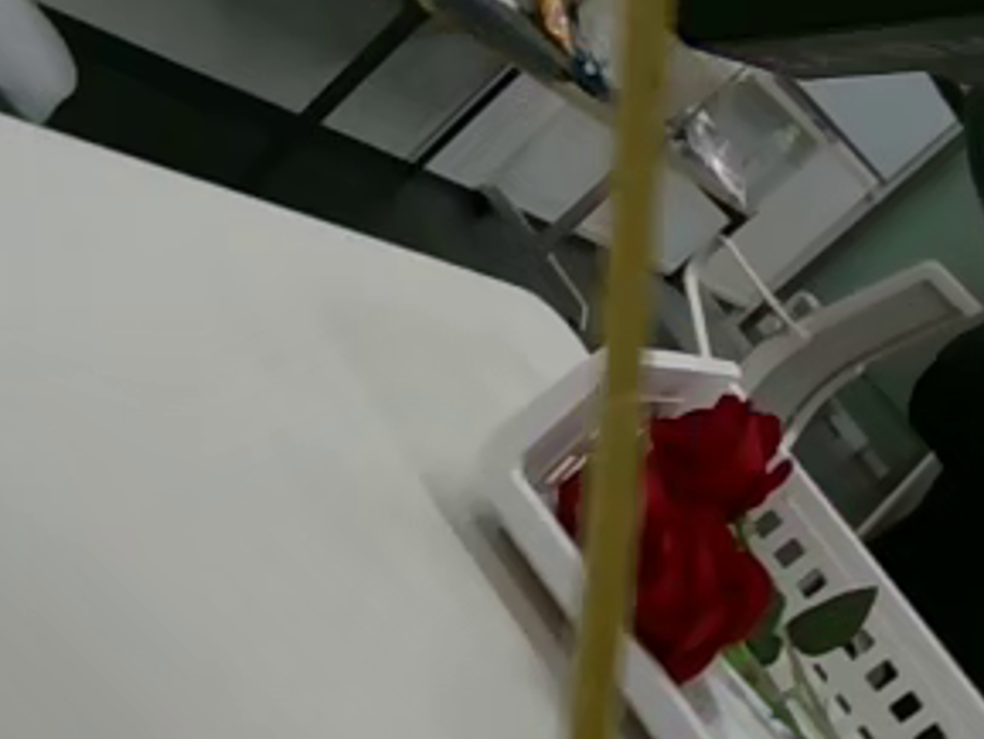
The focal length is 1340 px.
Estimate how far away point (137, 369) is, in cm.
57.9
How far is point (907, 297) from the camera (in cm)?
265.5
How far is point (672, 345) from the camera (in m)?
2.705
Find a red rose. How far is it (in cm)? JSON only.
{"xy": [733, 461], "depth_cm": 80.0}
